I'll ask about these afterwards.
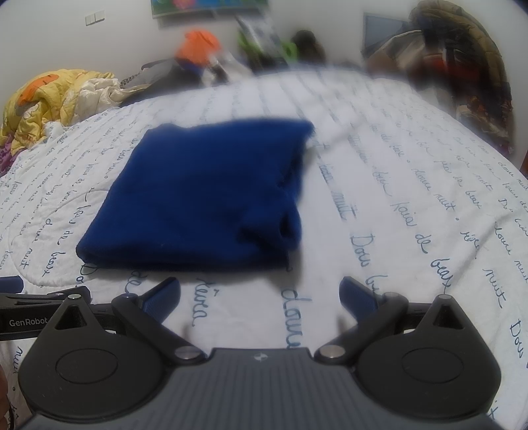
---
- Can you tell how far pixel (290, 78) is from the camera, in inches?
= 28.0
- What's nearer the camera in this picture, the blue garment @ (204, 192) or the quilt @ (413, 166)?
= blue garment
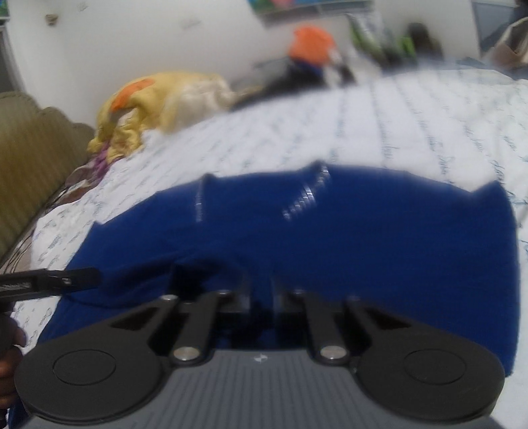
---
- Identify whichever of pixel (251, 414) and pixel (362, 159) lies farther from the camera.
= pixel (362, 159)
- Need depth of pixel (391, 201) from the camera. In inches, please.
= 7.8
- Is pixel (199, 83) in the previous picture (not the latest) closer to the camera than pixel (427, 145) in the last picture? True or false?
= false
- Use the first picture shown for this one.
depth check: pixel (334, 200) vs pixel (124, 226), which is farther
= pixel (334, 200)
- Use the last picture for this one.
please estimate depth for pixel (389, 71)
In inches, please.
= 24.1
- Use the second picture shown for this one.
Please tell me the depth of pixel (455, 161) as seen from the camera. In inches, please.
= 8.4
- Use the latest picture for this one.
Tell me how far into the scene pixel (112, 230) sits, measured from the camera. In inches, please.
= 13.5
